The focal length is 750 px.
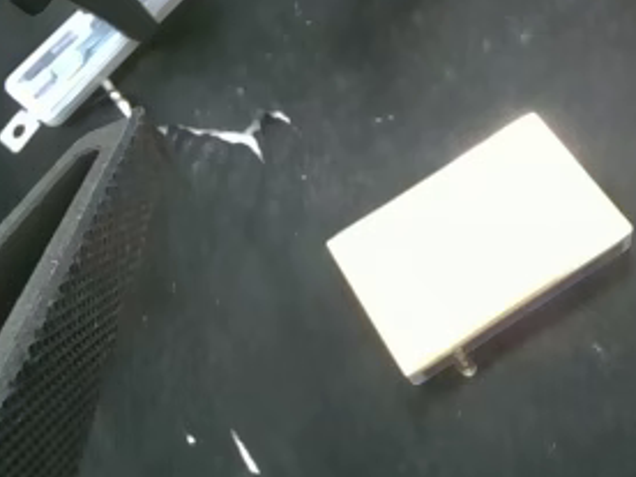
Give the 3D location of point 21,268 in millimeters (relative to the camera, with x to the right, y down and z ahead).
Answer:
(-37, 4, 96)

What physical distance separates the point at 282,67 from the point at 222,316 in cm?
12.1

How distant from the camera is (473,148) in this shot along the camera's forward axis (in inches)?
11.40

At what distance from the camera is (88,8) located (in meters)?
0.33

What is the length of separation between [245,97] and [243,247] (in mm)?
76

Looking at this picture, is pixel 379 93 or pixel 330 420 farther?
pixel 379 93

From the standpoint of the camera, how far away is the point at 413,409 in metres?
0.28

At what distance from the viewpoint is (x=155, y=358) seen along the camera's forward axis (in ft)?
1.04

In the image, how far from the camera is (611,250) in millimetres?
264

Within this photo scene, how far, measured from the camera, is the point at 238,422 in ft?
0.97

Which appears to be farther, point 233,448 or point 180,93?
point 180,93

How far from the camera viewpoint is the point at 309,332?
299 mm

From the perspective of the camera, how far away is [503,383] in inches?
10.63

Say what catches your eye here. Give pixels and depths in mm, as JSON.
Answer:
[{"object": "card box", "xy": [480, 243], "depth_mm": 274}]

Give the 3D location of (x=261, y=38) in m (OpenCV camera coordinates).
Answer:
(-0.027, -0.098, 0.363)

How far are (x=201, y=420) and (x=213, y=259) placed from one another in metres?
0.07

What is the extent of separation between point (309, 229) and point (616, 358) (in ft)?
0.43
